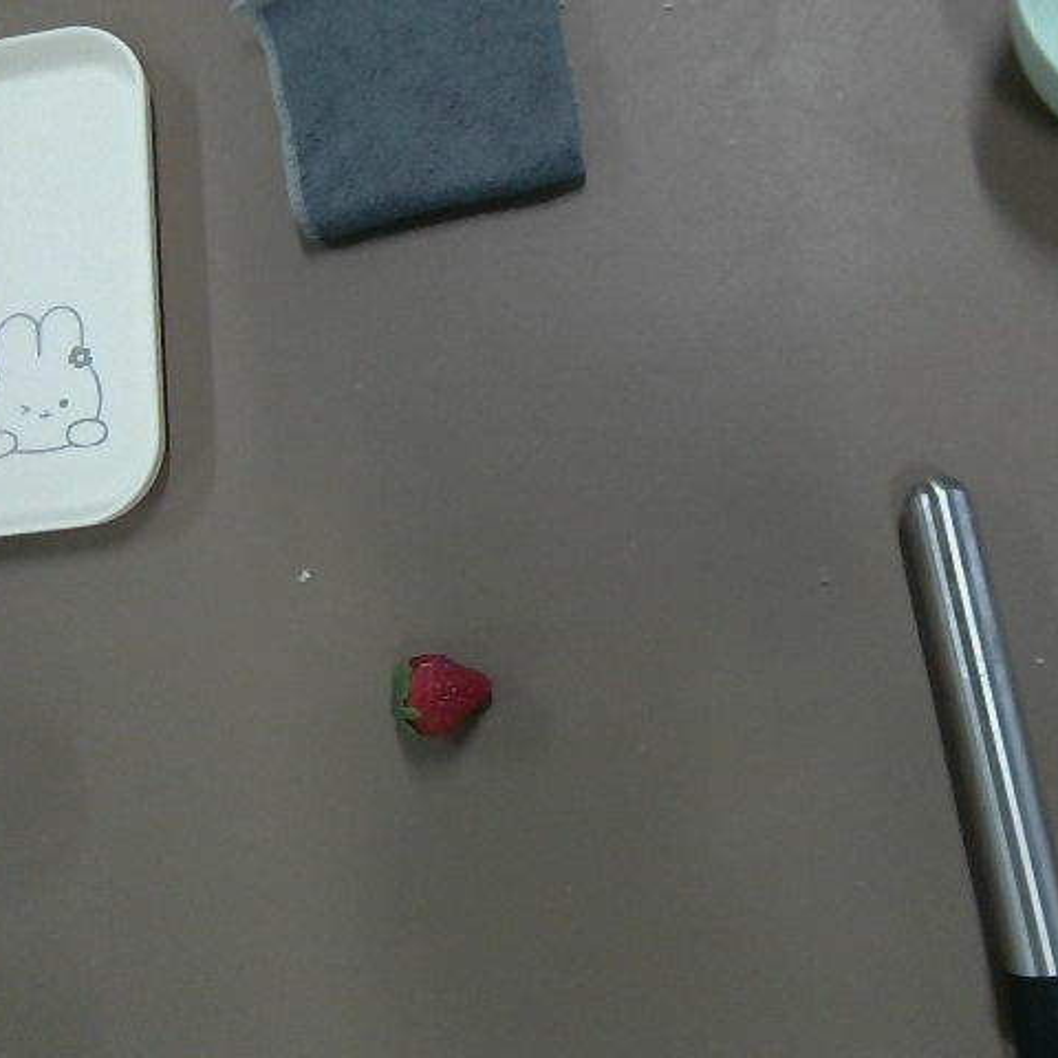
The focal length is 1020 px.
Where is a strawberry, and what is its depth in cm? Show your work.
Position in the image: (437, 693)
Opposite edges: (393, 695), (490, 695)
Size in pixels = 490 - 393 = 97 px
Actual size ≈ 3.7 cm
Distance from the camera = focal length × actual size / size in pixels = 1020 × 3.7 / 97 = 38.9 cm
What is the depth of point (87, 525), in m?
0.412
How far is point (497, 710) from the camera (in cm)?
39.4
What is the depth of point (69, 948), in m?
0.401
